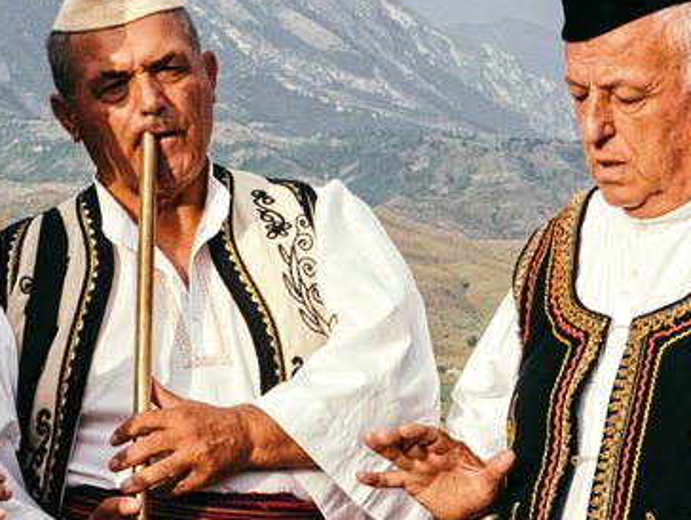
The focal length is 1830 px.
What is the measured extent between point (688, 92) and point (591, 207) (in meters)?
0.42

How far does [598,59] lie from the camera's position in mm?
3357

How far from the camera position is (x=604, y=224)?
142 inches

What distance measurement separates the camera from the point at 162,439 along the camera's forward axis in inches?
137

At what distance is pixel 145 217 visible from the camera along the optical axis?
141 inches

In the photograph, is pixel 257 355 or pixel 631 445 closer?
pixel 631 445

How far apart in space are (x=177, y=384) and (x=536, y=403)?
772 millimetres

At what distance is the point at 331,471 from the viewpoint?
3666mm

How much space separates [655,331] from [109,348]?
3.72ft

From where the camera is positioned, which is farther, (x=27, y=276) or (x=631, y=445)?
(x=27, y=276)

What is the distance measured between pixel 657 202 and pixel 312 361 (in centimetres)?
79

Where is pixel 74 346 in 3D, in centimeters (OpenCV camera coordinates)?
(-55, 18, 371)

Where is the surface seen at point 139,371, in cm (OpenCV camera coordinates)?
(-39, 21, 348)

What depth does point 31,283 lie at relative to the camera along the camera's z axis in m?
3.80

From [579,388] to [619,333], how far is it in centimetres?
12

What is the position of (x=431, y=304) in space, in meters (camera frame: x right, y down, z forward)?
(3.14, 1.64, 67.22)

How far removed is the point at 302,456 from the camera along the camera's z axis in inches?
146

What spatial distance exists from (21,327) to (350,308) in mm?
687

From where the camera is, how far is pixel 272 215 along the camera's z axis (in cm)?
397

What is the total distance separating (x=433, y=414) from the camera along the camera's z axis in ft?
12.7
